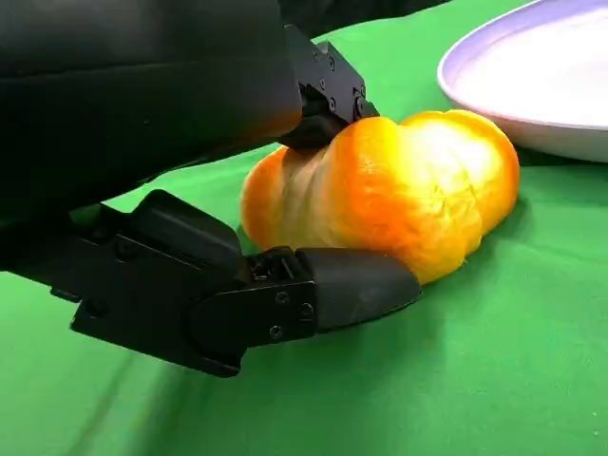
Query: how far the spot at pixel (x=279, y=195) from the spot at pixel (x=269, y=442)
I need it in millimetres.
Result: Approximately 80 millimetres.
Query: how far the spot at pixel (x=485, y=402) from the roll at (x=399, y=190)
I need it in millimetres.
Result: Approximately 58 millimetres.
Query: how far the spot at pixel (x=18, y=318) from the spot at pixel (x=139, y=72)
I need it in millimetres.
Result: Approximately 193 millimetres.
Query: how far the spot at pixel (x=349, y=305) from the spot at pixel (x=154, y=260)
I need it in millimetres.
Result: Approximately 45 millimetres.
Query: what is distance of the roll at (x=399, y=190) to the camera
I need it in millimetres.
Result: Approximately 101 millimetres.
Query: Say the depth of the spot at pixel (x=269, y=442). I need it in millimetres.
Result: Approximately 101 millimetres.
